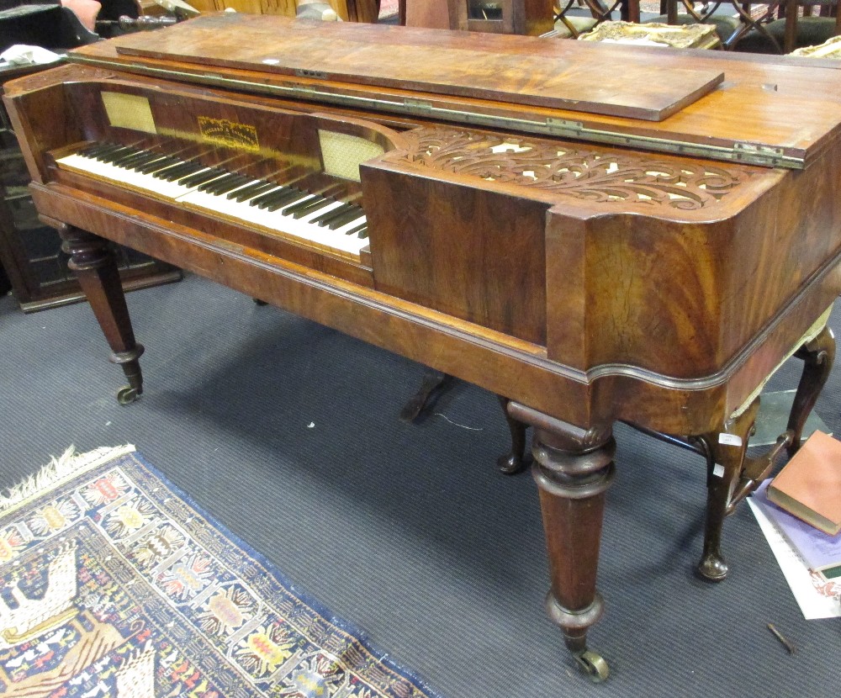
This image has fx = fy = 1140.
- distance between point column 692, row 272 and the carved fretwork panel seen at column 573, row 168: 0.33 metres
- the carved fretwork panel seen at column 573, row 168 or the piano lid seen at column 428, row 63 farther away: The piano lid
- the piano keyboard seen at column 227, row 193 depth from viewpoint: 2.71 metres
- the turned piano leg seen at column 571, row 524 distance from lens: 2.27 metres
